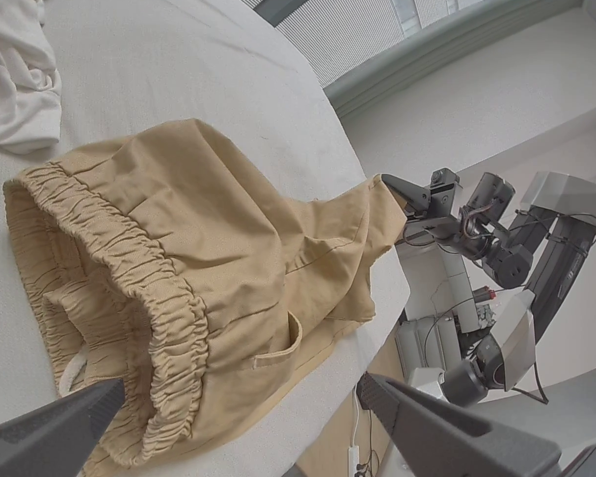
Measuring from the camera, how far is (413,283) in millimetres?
2624

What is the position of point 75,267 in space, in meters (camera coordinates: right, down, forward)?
(-0.133, 0.017, 0.117)

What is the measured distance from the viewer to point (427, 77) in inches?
70.42

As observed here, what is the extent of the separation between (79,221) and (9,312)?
7.6 cm

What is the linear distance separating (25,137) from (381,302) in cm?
76.7

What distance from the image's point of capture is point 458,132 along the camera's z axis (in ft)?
5.734

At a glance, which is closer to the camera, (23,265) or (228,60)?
(23,265)

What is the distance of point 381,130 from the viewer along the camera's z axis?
6.532ft

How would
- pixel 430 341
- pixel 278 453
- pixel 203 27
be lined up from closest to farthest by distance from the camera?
pixel 278 453, pixel 203 27, pixel 430 341

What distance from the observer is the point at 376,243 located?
0.280m

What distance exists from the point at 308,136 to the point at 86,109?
53.6 centimetres

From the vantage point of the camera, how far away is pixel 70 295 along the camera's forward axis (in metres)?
0.091

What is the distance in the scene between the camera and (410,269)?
264.5 cm

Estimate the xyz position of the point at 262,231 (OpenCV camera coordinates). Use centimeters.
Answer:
(-2.3, -0.5, 16.5)

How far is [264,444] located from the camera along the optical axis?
0.651ft

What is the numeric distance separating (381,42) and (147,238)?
6.659ft

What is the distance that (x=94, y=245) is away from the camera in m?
0.087

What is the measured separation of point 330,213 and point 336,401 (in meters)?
0.265

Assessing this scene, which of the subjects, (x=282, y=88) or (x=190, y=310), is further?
(x=282, y=88)

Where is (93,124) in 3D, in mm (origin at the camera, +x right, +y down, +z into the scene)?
(-173, -105, 167)

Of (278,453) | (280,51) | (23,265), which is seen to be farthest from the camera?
(280,51)

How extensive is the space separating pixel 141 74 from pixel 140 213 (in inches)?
9.52

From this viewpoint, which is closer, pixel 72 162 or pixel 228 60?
pixel 72 162
